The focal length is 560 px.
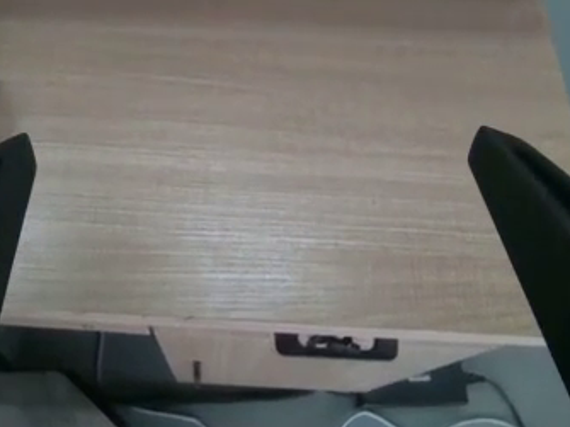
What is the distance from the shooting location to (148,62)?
1.510 ft

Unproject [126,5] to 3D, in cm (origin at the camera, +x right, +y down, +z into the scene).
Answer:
(-14.4, -19.0, 48.1)

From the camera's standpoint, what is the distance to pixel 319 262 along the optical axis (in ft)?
1.371

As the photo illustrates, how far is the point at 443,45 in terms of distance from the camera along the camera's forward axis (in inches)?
20.15

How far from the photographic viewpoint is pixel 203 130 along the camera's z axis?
0.442 m

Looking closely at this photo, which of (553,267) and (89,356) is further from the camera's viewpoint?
(89,356)

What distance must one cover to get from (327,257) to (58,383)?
735 mm

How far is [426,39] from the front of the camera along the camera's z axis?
20.11 inches

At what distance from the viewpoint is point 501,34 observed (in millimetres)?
526

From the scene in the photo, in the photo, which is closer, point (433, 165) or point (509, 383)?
point (433, 165)

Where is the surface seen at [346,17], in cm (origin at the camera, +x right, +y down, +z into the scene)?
(5.5, -17.9, 51.0)

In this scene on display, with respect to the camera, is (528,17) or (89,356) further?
(89,356)

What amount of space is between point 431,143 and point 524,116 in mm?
90

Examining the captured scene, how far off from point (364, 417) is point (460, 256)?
0.770 metres

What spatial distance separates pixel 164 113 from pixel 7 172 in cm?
35.2

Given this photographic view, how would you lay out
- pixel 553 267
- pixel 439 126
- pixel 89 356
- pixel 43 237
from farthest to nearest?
pixel 89 356, pixel 439 126, pixel 43 237, pixel 553 267

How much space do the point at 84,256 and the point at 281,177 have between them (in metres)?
0.160

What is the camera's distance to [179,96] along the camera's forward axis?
1.481 feet

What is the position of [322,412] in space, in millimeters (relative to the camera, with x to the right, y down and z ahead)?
(68, 383, 1118)

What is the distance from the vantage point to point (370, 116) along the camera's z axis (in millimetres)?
471

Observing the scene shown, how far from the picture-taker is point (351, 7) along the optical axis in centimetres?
51.5

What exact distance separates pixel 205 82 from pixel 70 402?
710 mm

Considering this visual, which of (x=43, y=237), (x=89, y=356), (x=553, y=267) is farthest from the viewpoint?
(x=89, y=356)
